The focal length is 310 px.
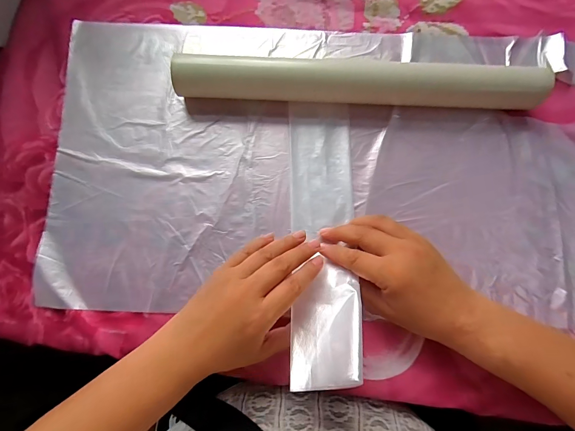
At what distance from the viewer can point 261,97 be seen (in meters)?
0.307

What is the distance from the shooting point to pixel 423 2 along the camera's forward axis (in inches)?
13.36

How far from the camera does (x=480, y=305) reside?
237 millimetres

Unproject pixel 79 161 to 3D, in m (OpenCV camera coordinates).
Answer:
(-0.209, -0.054, 0.308)

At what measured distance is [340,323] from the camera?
0.790 feet

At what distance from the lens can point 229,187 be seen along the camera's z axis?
1.008ft

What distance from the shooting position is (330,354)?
9.04 inches

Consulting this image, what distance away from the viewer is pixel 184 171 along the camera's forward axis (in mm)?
308

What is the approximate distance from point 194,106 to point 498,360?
0.347m

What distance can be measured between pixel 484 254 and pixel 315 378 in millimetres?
202

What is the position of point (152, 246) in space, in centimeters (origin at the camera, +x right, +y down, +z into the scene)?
(-13.1, 3.0, 29.7)

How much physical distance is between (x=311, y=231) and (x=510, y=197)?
8.03 inches

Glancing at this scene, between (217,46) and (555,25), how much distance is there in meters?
0.366

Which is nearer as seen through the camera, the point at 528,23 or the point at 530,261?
the point at 530,261

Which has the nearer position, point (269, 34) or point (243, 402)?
point (243, 402)

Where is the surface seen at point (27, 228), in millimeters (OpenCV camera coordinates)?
(-247, 13, 292)

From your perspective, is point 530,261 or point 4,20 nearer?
point 530,261

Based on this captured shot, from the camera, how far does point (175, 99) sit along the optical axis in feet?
1.055

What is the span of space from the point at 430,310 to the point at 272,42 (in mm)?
303

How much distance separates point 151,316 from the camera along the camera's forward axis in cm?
29.0

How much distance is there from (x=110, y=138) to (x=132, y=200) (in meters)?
0.069
